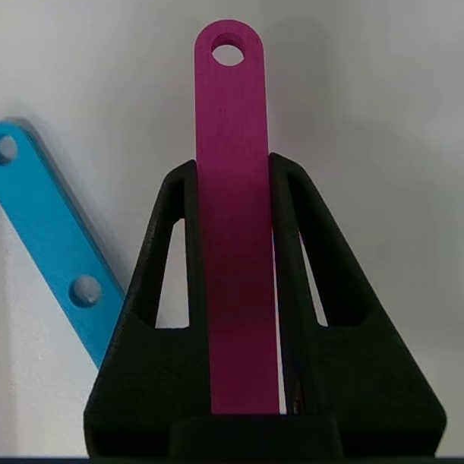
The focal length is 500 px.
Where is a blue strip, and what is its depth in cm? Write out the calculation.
Position in the image: (23, 181)
Opposite edges: (30, 253), (82, 223)
Span in pixels = sqrt((82 - 30)**2 + (253 - 223)**2) = 60 px
Real span ~ 1.8 cm
Distance = focal length * real span / span in pixels = 500 * 1.8 / 60 = 15.0 cm
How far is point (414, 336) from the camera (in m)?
0.151
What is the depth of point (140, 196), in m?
0.156
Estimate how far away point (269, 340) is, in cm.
12.0
